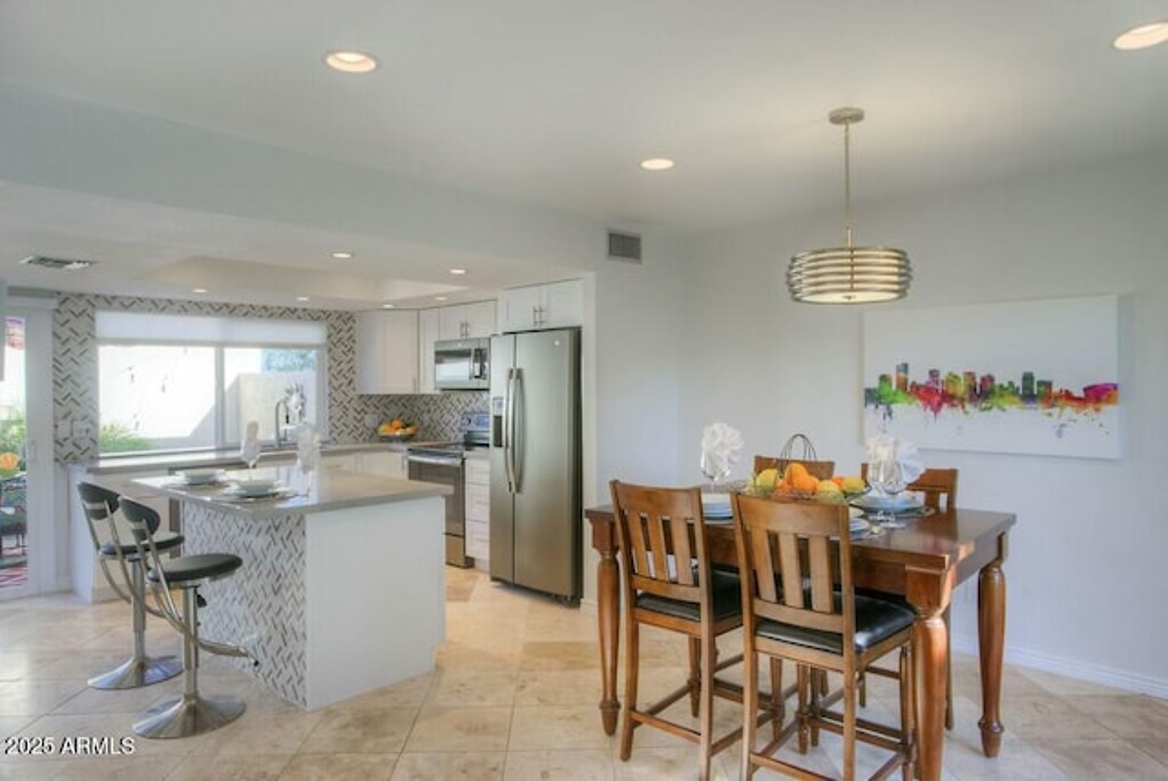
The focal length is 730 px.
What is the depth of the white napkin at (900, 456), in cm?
281.8
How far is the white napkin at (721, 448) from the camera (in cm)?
303.5
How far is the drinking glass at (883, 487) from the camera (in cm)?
282.2
